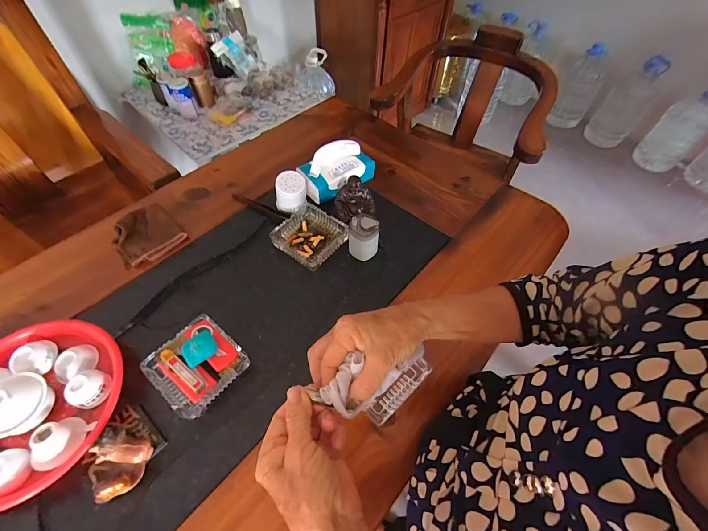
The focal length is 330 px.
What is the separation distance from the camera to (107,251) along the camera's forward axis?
0.65m

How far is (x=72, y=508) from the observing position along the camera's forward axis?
1.406ft

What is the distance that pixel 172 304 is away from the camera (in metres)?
0.61

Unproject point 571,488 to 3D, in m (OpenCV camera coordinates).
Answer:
(0.133, 0.136, 0.199)

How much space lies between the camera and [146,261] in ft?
2.09

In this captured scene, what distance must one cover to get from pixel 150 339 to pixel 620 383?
2.099ft

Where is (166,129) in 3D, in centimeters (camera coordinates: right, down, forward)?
(-66.7, -48.3, 115.8)

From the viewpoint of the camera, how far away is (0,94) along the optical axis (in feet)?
3.48

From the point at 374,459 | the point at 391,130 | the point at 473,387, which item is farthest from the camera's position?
the point at 391,130

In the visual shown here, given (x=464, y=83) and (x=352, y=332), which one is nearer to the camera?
(x=352, y=332)

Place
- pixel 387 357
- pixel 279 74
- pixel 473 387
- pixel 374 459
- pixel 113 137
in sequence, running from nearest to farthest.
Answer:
pixel 387 357, pixel 473 387, pixel 374 459, pixel 113 137, pixel 279 74

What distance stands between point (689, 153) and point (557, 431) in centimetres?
258.7

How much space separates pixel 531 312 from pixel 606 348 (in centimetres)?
8.4

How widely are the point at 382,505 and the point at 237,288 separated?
427mm

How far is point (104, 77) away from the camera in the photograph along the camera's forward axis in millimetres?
1248

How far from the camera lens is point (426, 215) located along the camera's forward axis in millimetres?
732

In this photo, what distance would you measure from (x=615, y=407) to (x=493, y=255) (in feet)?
1.56

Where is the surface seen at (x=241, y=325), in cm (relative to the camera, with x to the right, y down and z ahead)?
(-20.3, 10.8, 58.7)

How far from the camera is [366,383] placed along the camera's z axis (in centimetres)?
29.0

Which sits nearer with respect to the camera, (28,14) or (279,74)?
(28,14)

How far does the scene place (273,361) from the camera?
0.55 metres

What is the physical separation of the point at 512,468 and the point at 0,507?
23.61 inches

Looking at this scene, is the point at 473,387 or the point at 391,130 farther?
the point at 391,130
